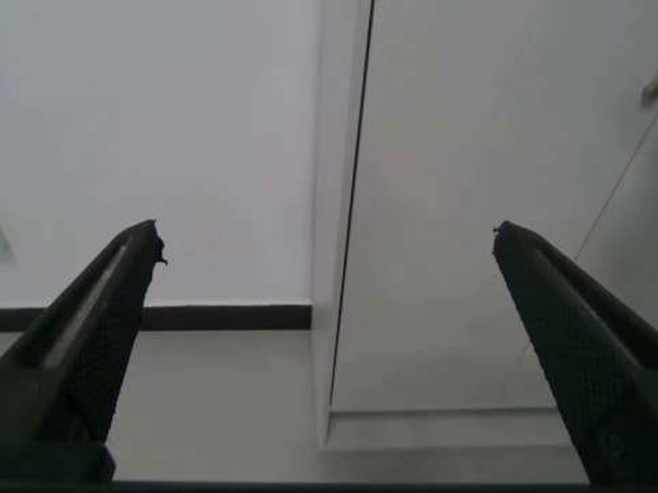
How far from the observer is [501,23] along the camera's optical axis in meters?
0.279

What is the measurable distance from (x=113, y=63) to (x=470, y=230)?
1.386ft

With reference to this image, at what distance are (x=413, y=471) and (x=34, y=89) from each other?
2.281 ft

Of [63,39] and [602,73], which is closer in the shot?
[602,73]

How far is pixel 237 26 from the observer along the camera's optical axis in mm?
480

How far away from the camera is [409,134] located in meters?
0.316

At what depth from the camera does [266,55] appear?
501mm

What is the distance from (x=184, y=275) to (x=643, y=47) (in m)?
0.599

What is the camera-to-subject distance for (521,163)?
0.343 metres

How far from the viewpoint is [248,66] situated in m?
0.505

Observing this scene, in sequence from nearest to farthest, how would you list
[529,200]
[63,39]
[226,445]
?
[529,200] < [63,39] < [226,445]

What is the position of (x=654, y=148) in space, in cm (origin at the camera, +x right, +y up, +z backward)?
(24.1, 7.3, -35.0)

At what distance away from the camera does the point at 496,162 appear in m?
0.340

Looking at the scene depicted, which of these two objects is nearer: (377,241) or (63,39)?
(377,241)

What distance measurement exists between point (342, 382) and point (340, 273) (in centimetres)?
17.6

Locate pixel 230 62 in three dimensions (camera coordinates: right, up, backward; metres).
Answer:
(-0.113, 0.210, -0.500)

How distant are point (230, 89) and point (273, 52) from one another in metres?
0.066

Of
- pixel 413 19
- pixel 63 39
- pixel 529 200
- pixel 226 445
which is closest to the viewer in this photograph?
pixel 413 19

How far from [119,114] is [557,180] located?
1.542 feet

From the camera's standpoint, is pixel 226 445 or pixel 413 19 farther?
pixel 226 445

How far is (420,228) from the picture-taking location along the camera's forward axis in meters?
0.371

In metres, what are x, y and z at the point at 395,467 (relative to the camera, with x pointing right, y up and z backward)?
(0.093, -0.315, -0.635)

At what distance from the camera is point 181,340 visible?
738 millimetres
